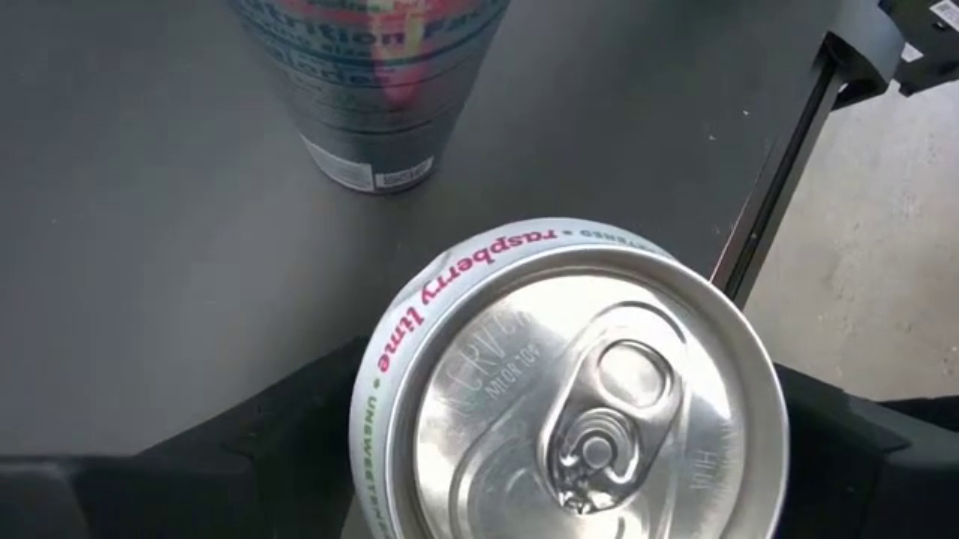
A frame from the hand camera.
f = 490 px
- Does the silver-bodied can at (367, 90) appear on the right-hand side relative to the gripper? Answer yes or no.
- no
- Identify whether the table edge rail at (779, 165) is left or right of the gripper in the image. Reply in plain English.
- Horizontally, the table edge rail at (779, 165) is offset from the gripper to the right.
- How far vertically does the table edge rail at (779, 165) sit from the gripper's forward line, in the gripper's own frame, in cm? Reply in plain English.
- In the end effector frame, the vertical misalignment between the approach axis and the table edge rail at (779, 165) is 2.9 cm up.
